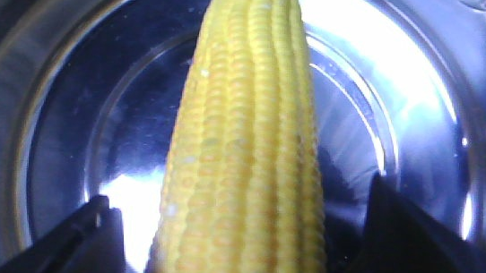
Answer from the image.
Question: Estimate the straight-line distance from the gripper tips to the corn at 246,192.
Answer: about 0.020m

